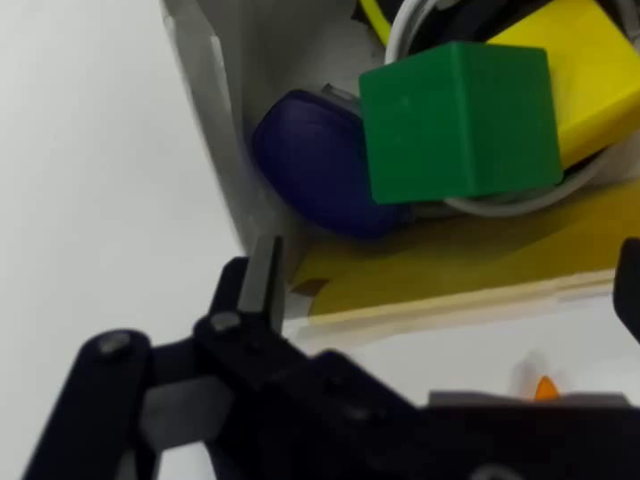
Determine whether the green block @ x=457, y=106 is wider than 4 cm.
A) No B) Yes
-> B
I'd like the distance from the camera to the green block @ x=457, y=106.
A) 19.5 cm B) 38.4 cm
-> A
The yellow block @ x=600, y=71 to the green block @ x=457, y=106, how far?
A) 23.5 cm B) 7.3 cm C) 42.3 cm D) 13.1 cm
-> B
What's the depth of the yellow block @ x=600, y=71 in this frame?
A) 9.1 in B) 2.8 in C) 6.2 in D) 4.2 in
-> A
